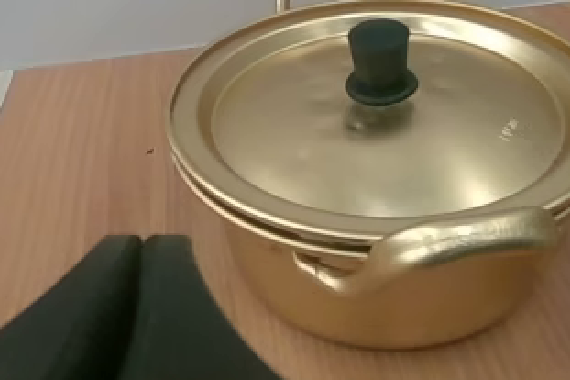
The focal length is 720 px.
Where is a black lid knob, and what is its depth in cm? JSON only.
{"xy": [382, 79], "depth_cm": 27.1}
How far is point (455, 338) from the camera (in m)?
0.26
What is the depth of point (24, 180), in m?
0.39
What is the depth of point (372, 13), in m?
0.34
